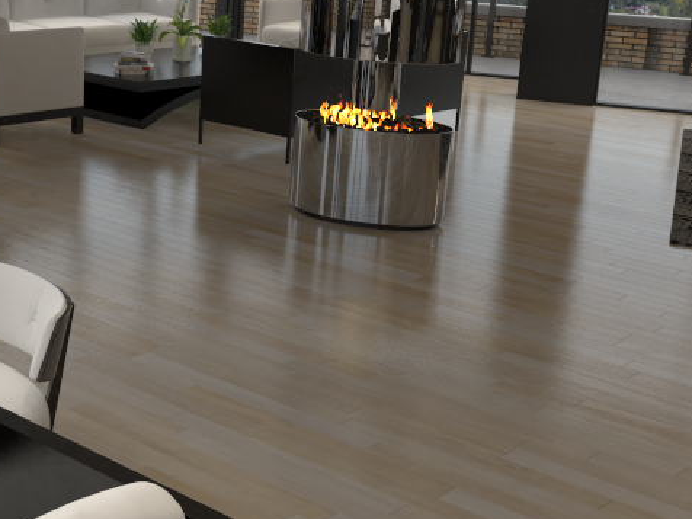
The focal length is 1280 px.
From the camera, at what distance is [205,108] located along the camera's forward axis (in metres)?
8.73

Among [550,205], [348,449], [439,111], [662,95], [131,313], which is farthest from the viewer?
[662,95]

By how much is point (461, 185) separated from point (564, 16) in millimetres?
3816

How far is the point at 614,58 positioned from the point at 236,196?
5.18m

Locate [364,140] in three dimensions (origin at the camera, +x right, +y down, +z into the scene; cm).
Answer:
(9, -63, 680)

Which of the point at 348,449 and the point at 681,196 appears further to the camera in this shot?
the point at 681,196

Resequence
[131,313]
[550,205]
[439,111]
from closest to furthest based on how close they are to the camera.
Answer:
[131,313], [550,205], [439,111]

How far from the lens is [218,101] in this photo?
864cm

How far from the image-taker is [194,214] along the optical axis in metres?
6.97

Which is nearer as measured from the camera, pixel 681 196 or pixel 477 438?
pixel 477 438

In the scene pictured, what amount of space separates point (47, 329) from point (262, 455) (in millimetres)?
1107

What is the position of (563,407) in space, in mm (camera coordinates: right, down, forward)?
(769, 531, 4720)

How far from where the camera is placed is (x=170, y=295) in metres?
5.59

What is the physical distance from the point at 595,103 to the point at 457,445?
304 inches

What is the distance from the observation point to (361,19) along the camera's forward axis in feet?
21.8

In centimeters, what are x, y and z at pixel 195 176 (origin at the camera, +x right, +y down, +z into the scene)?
(-93, -51, 786)

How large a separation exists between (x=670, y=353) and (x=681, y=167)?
12.7 ft

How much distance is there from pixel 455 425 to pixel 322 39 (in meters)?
2.93

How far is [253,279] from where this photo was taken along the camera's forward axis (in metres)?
5.91

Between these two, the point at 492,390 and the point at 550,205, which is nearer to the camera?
the point at 492,390

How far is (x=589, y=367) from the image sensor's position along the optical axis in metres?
5.15

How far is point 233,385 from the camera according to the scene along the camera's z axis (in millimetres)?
4647

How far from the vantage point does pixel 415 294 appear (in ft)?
19.3
